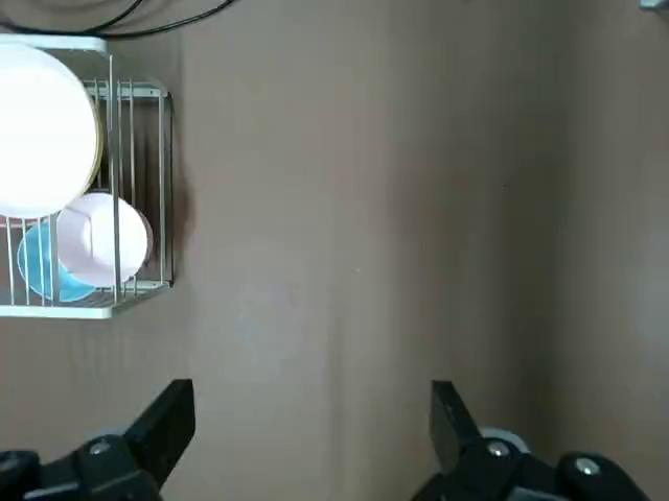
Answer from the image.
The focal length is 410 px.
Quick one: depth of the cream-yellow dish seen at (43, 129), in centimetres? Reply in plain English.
In this image, the depth of the cream-yellow dish seen at (43, 129) is roughly 45.4 centimetres.

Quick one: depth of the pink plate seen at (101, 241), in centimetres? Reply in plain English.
In this image, the depth of the pink plate seen at (101, 241) is roughly 54.4 centimetres.

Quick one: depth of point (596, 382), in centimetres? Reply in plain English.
In this image, the depth of point (596, 382) is roughly 64.7 centimetres.

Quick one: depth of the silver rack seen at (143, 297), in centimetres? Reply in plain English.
In this image, the depth of the silver rack seen at (143, 297) is roughly 56.2 centimetres.

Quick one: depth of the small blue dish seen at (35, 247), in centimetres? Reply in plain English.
In this image, the depth of the small blue dish seen at (35, 247) is roughly 55.8 centimetres.

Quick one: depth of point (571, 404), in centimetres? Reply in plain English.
In this image, the depth of point (571, 404) is roughly 64.9 centimetres.

